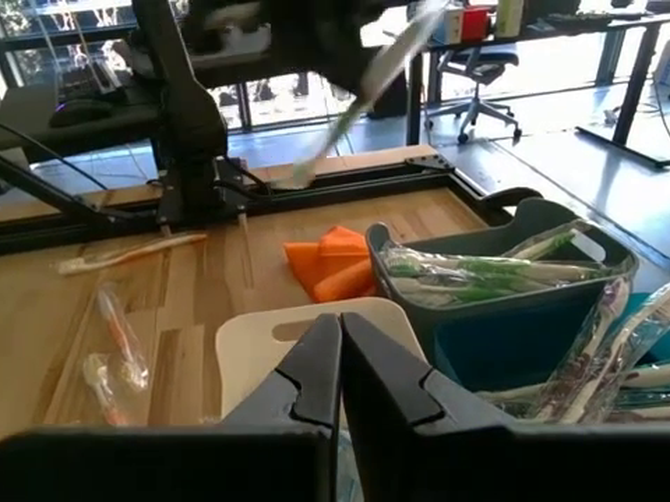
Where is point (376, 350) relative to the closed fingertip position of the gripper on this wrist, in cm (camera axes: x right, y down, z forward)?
(0.5, 0.0, -2.7)

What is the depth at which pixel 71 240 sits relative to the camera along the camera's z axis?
1.970 feet

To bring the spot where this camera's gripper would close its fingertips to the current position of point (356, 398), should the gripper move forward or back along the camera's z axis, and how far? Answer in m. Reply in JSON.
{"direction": "back", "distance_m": 0.025}

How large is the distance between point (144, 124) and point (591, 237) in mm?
830

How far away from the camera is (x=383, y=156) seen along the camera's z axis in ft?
2.536

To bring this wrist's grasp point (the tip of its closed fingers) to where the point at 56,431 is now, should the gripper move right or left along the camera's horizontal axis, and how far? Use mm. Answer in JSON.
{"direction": "left", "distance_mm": 24}

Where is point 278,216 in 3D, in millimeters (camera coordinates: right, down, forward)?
(-82, -49, 642)

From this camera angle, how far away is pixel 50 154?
835 millimetres

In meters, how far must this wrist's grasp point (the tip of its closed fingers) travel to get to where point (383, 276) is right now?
0.282

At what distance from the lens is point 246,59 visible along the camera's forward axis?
1.031m

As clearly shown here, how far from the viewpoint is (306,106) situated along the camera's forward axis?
3.572 m

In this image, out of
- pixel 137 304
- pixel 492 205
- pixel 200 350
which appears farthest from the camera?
pixel 492 205

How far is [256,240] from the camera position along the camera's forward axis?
23.15 inches

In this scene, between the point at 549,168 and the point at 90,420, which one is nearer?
the point at 90,420

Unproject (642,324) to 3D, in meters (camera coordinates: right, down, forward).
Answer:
(0.211, 0.050, 0.323)

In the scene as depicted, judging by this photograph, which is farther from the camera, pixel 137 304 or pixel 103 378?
pixel 137 304

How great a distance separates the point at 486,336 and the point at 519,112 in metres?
3.689

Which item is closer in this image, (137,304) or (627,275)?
(627,275)

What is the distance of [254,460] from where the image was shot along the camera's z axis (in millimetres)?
34

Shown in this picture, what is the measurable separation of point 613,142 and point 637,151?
17.7 cm

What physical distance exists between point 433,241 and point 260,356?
222 mm

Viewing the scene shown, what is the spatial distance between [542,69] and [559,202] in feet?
12.430

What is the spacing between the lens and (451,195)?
2.191ft

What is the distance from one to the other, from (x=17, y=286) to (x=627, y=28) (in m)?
2.845

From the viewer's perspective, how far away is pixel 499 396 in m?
0.337

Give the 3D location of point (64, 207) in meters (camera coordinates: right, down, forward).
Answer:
(-0.366, -0.060, 0.582)

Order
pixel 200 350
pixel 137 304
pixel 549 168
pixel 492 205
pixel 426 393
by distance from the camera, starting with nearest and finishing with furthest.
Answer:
1. pixel 426 393
2. pixel 200 350
3. pixel 137 304
4. pixel 492 205
5. pixel 549 168
